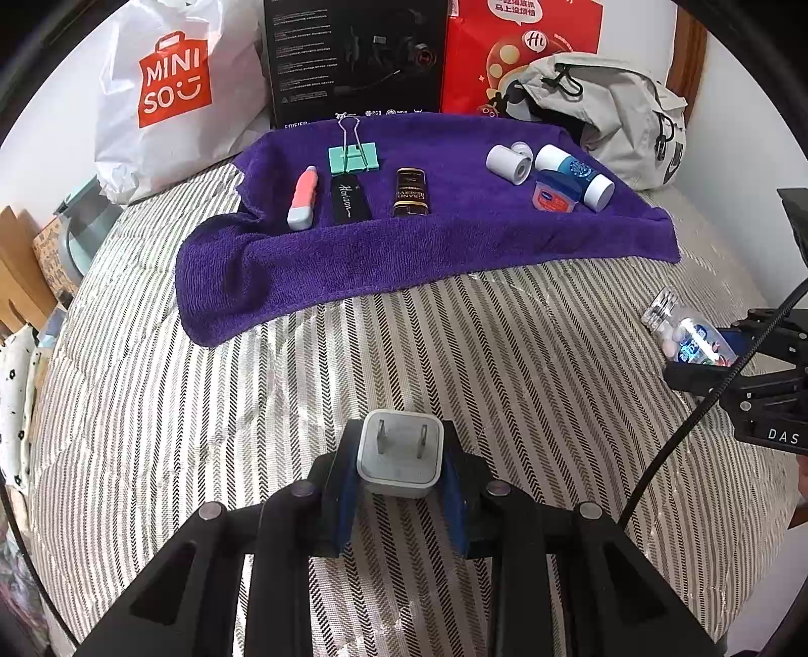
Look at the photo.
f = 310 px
Prompt: Under the convention that brightness falls off with distance from the lens in a depth image, which object shows up more dimly, the teal binder clip or the white charger plug?
(A) the teal binder clip
(B) the white charger plug
Response: A

Prompt: Scanning this photo from top to bottom, which do you reach first, the white charger plug or the teal binder clip?
(A) the teal binder clip
(B) the white charger plug
Response: A

